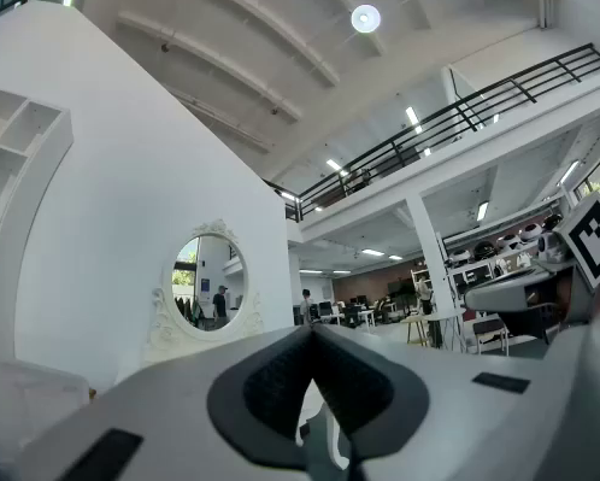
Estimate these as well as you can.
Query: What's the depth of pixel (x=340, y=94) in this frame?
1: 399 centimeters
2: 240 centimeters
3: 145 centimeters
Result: 1
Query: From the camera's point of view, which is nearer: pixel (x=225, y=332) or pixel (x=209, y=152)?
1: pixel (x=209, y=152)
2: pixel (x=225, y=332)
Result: 2
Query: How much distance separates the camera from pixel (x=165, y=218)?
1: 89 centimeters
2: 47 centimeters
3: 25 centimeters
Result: 1
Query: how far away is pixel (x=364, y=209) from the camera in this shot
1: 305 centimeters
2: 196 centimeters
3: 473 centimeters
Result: 1
